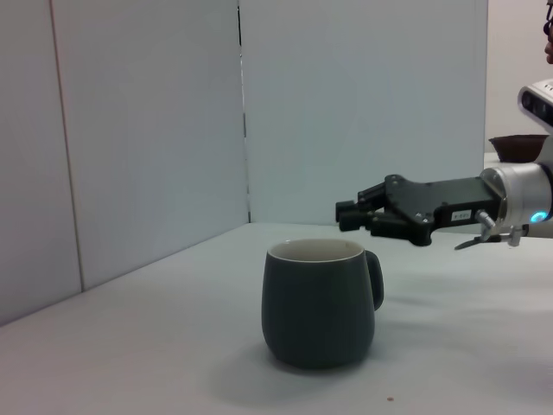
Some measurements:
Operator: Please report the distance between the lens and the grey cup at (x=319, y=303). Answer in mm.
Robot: Around 398 millimeters
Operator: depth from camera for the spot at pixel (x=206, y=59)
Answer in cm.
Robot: Around 82.4 centimeters
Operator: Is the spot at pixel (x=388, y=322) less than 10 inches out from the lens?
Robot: No
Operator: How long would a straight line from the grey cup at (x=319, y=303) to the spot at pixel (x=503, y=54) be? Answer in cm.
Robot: Around 208.6 centimeters
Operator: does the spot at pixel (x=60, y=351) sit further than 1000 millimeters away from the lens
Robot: No
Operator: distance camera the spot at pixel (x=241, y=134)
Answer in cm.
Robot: Around 92.8 centimeters
